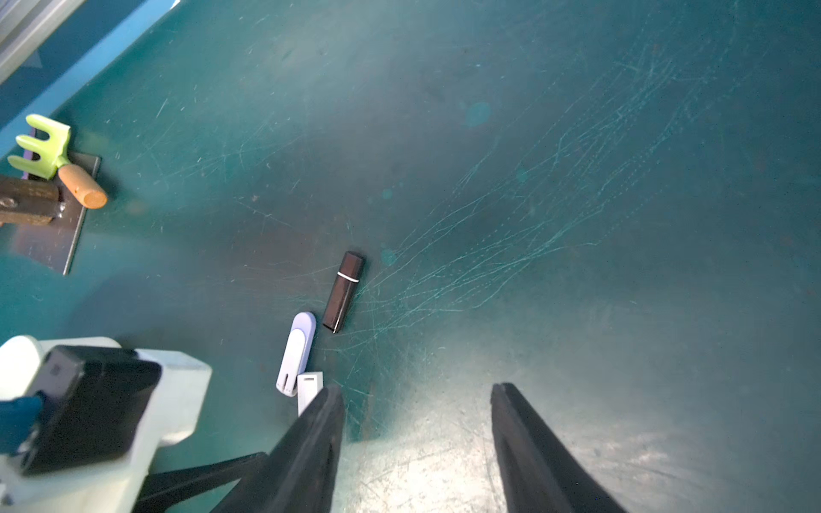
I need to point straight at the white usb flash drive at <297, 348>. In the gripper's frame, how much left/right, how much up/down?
Left 9.0 cm; down 8.2 cm.
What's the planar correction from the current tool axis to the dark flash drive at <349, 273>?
Left 4.8 cm; down 3.0 cm.
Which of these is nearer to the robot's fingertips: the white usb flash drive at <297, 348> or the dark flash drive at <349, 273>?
The dark flash drive.
